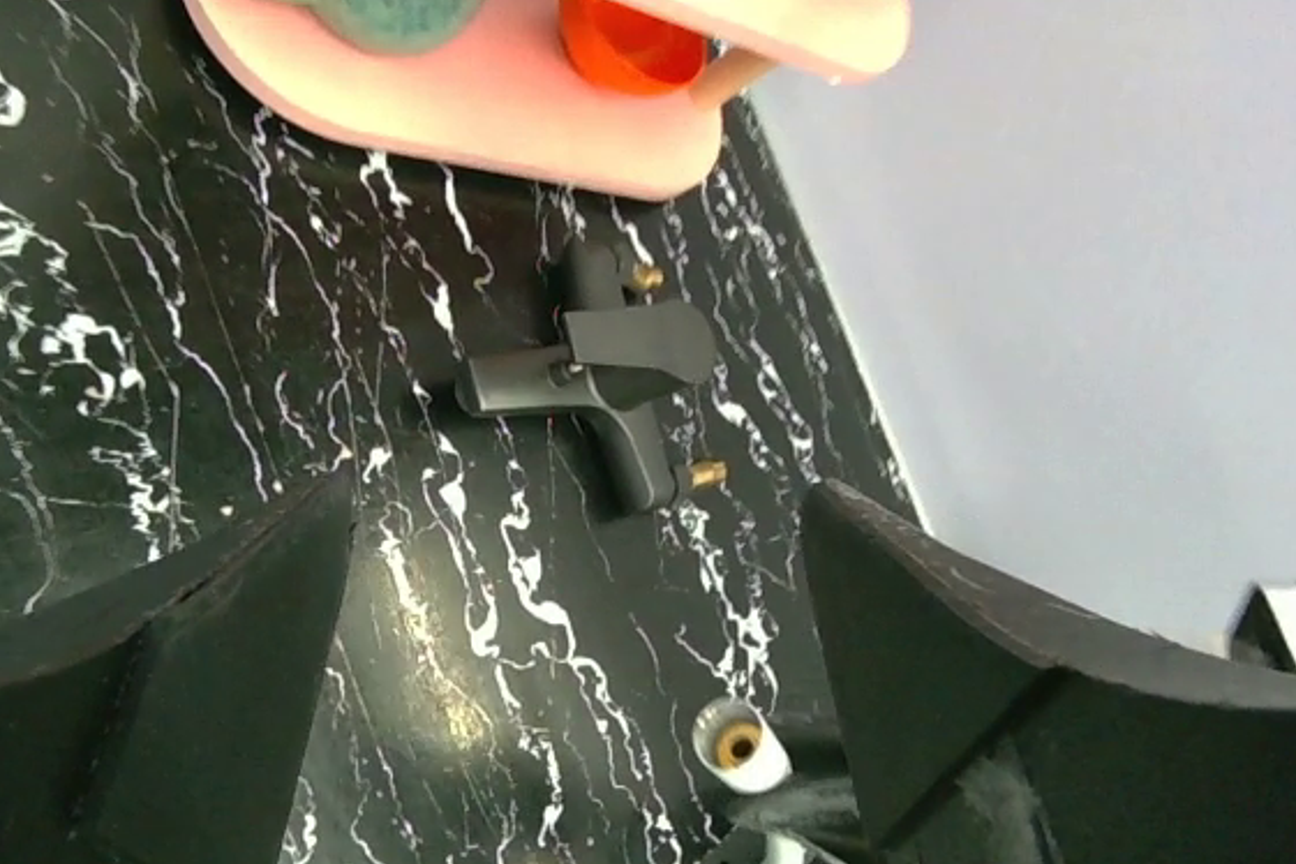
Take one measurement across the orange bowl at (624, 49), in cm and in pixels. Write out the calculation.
Physical span ~ 9.6 cm
Edges: (559, 26), (695, 77)
Apparent span = sqrt((695 - 559)**2 + (77 - 26)**2) = 145 px
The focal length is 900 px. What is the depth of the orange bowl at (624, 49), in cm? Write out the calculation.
Depth = focal length * physical span / apparent span = 900 * 9.6 / 145 = 59.6 cm
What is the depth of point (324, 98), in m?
0.478
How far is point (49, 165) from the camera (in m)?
0.408
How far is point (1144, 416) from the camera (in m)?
0.702
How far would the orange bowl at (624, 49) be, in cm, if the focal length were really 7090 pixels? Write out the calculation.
Depth = focal length * physical span / apparent span = 7090 * 9.6 / 145 = 469.4 cm
